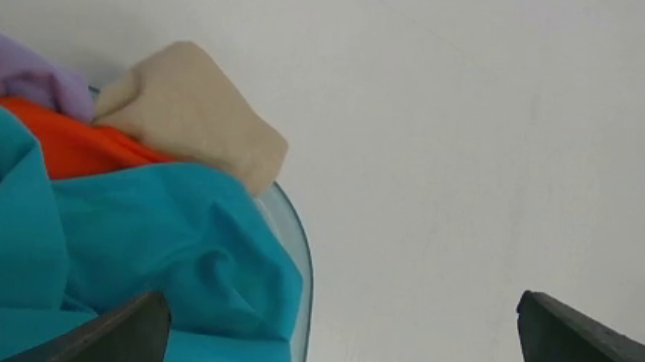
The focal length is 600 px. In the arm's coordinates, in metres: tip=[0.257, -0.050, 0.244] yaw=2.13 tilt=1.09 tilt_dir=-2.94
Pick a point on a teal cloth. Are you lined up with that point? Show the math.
Teal cloth: pixel (0, 256)
Spot straight below the gripper: (114, 296)
Gap right in the picture ≈ -0.066 m
Gap up in the picture ≈ 0.014 m
Picture right, in the arm's axes = (cos(yaw), sin(yaw)) = (cos(2.13), sin(2.13)) = (-0.531, 0.848)
Picture up, in the arm's axes = (-sin(yaw), cos(yaw)) = (-0.848, -0.531)
Move = gap right × picture right + gap up × picture up = -0.066 × (-0.531, 0.848) + 0.014 × (-0.848, -0.531) = (0.023, -0.063) m
Goal = tip + move = (0.257, -0.050) + (0.023, -0.063) = (0.280, -0.113) m
Distance to move = √(0.023² + (-0.063)²) = 0.067 m
Lined up (within 0.02 m)? 0.067 ≥ 0.02, so no
